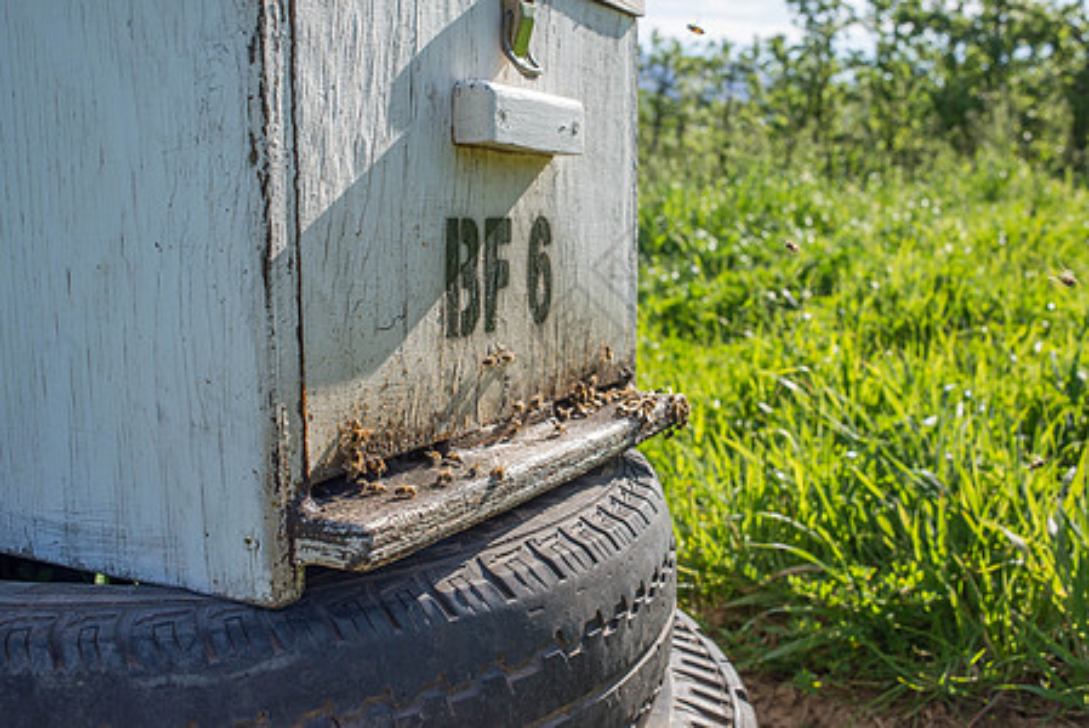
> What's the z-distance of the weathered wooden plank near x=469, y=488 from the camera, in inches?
47.8 in
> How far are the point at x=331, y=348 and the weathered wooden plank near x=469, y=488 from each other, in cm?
15.8 cm
